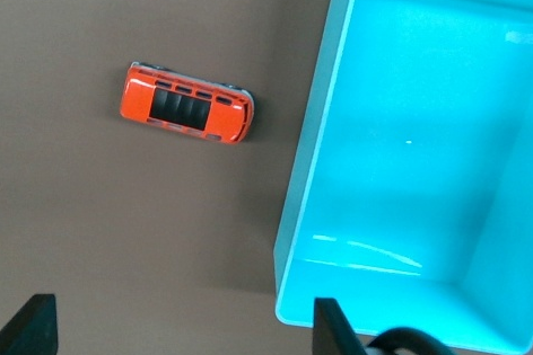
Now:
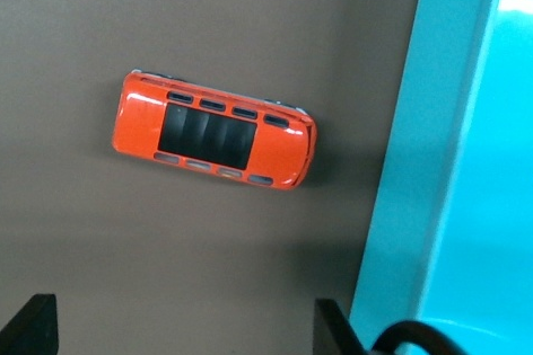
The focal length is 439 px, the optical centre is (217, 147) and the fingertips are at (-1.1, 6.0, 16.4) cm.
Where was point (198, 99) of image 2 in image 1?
[174, 85]
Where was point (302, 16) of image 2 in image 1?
[248, 27]
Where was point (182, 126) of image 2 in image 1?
[164, 102]
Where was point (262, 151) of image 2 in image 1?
[214, 119]
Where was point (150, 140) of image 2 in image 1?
[144, 110]
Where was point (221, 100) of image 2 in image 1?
[190, 86]
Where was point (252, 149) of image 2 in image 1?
[208, 118]
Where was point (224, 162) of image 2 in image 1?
[190, 126]
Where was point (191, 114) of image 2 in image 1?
[170, 95]
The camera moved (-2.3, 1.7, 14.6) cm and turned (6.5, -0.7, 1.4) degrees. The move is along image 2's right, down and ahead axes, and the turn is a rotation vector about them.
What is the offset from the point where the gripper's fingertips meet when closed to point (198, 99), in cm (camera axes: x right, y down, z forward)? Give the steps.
Match in image 1: (174, 85)
Lens distortion: small
With the camera's turn undone = (174, 85) rotated by (-6.5, 0.7, -1.4) degrees = (179, 136)
Parallax in y = 136 − 99 = 37 px
Pixels from centre = 136 − 147 = -11 px
Depth = (focal length × move down − pixels from centre × move ahead) / parallax = (439 × 1.7 − (-11) × 14.6) / 37 = (746.3 − (-160.6)) / 37 = 906.9 / 37 = 24.5 cm
Right of the camera = (x − centre x) × depth / focal length = (198 − 217) × 24.5 / 439 = -1.1 cm
Down from the camera = (y − centre y) × depth / focal length = (99 − 147) × 24.5 / 439 = -2.7 cm
Offset = (right, down, depth) − fingertips = (-1.1, -2.7, 24.5) − (-1.1, 6.0, 16.4) = (0.0, -8.7, 8.1) cm
Between the fingers? no
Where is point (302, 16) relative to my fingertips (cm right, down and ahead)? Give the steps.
Match in image 1: (248, 27)
Lens distortion: small
With the camera's turn undone = (248, 27) rotated by (-6.5, 0.7, -1.4) degrees = (250, 78)
Parallax in y = 78 − 16 = 62 px
Pixels from centre = 78 − 147 = -69 px
Depth = (focal length × move down − pixels from centre × move ahead) / parallax = (439 × 1.7 − (-69) × 14.6) / 62 = (746.3 − (-1007.4)) / 62 = 1753.7 / 62 = 28.3 cm
Right of the camera = (x − centre x) × depth / focal length = (302 − 217) × 28.3 / 439 = 5.5 cm
Down from the camera = (y − centre y) × depth / focal length = (16 − 147) × 28.3 / 439 = -8.4 cm
Offset = (right, down, depth) − fingertips = (5.5, -8.4, 28.3) − (-1.1, 6.0, 16.4) = (6.6, -14.4, 11.9) cm
Between the fingers? no
